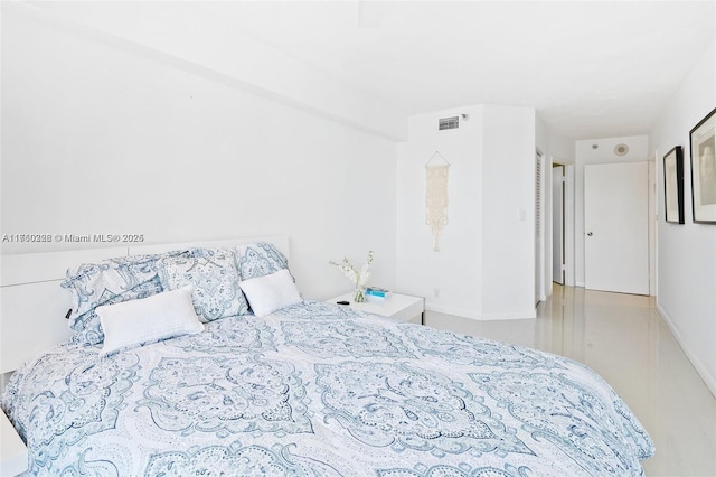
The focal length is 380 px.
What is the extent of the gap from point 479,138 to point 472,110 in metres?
0.33

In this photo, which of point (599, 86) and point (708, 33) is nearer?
point (708, 33)

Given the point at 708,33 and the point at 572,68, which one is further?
the point at 572,68

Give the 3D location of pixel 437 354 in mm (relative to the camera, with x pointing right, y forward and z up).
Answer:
(357, 1716, -517)

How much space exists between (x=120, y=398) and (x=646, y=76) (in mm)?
4359

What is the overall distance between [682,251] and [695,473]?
2.41 meters

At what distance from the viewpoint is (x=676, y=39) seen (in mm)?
2656

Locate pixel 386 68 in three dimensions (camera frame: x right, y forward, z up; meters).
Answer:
(0.24, 3.22, 1.42)

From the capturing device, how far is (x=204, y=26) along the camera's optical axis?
93.7 inches

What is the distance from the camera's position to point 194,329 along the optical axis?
198 centimetres

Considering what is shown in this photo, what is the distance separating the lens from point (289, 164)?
10.8ft

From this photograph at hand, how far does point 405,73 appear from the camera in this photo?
10.9ft

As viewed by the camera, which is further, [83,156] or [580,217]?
[580,217]

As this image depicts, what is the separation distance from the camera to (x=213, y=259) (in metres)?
2.36

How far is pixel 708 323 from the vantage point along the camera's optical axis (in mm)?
2799

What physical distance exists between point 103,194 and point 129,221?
0.65 ft

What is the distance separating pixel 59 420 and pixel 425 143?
4.29 metres

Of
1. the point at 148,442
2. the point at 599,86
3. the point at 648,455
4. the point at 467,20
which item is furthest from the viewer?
the point at 599,86

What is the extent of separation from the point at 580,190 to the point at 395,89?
425 centimetres

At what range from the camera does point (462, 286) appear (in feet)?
15.0

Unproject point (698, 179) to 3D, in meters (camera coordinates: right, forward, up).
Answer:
(2.61, 2.95, 0.45)

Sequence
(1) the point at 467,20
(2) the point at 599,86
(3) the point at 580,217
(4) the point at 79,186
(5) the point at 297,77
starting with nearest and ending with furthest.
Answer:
1. (4) the point at 79,186
2. (1) the point at 467,20
3. (5) the point at 297,77
4. (2) the point at 599,86
5. (3) the point at 580,217

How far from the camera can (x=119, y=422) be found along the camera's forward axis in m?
1.18
